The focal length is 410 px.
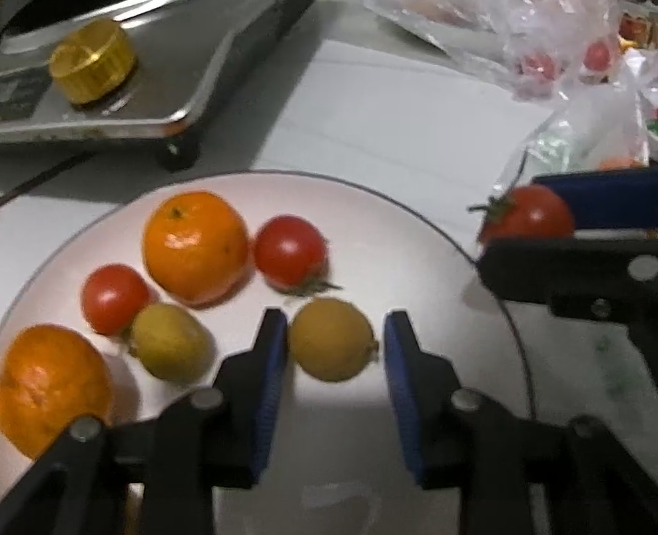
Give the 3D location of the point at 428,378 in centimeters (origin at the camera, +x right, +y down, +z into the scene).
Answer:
(2.3, 2.6, 9.0)

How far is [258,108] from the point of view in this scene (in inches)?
10.31

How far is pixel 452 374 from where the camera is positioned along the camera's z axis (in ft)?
0.301

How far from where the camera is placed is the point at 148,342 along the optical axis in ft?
0.377

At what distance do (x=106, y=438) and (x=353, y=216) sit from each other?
0.114 meters

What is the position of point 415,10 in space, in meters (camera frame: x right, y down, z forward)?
(0.070, -0.202, 0.272)

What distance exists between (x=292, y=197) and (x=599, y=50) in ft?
0.976

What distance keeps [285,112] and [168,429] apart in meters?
0.230

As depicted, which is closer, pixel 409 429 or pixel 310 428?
pixel 409 429

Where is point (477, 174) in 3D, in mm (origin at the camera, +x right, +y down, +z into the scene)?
(80, -48, 204)

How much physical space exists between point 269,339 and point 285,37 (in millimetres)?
351

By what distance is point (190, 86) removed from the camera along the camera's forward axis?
0.144 m

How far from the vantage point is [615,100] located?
0.180m

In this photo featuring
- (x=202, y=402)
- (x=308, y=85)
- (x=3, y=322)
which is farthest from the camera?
(x=308, y=85)

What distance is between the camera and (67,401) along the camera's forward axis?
0.296 feet

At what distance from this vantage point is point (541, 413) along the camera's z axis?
11.9 centimetres

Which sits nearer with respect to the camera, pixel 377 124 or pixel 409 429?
pixel 409 429

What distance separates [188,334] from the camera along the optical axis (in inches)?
4.67

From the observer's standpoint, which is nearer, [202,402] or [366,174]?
[202,402]

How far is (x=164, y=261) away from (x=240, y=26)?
0.117 m

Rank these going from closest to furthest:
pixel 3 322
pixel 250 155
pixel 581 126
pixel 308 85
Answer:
1. pixel 3 322
2. pixel 581 126
3. pixel 250 155
4. pixel 308 85

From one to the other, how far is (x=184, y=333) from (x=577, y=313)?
0.353 feet

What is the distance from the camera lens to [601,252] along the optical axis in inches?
2.93
